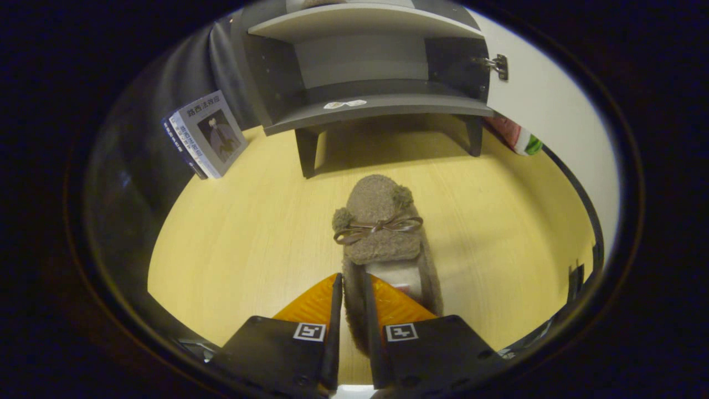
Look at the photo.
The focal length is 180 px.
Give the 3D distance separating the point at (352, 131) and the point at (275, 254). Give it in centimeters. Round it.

35

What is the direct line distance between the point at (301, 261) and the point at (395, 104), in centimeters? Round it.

26

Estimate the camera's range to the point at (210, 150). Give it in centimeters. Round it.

32

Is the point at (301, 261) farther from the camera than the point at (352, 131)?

Nope

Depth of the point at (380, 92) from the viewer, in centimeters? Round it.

25

